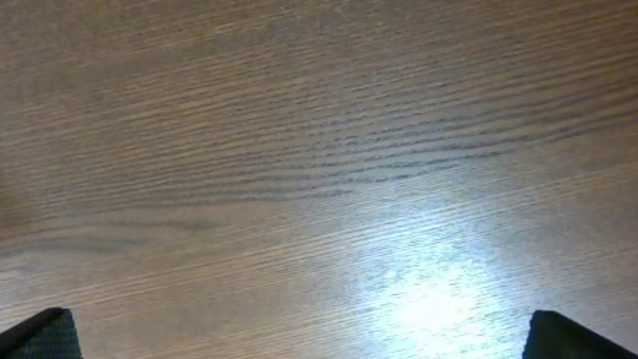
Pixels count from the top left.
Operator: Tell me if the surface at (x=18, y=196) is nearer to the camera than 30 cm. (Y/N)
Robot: Y
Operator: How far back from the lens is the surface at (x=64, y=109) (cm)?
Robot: 21.3
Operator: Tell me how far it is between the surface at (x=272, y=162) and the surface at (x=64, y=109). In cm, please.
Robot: 10.2
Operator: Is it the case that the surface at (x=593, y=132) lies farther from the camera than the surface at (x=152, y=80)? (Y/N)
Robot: Y
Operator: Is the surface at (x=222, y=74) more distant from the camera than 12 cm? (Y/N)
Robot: Y
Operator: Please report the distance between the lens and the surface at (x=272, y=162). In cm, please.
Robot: 23.4
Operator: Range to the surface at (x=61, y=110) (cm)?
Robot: 21.3
